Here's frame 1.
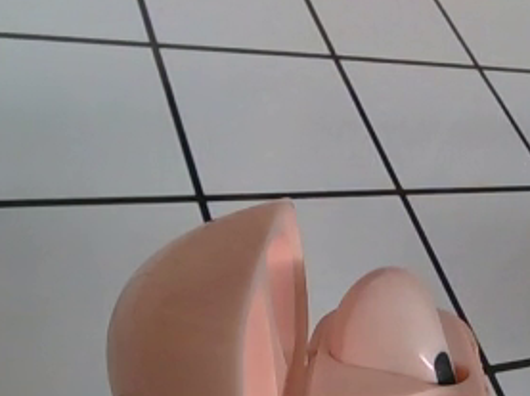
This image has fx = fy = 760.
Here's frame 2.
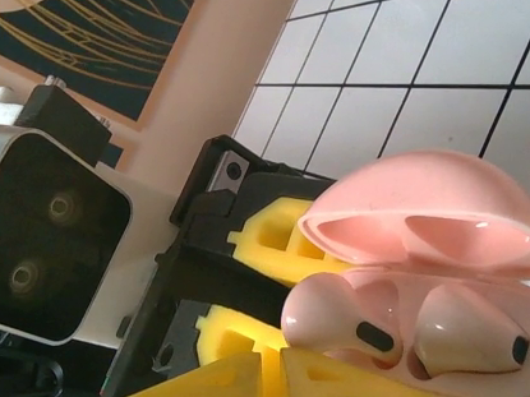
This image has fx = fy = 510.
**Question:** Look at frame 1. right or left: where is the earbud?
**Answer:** right

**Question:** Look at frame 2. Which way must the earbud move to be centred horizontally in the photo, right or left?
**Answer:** left

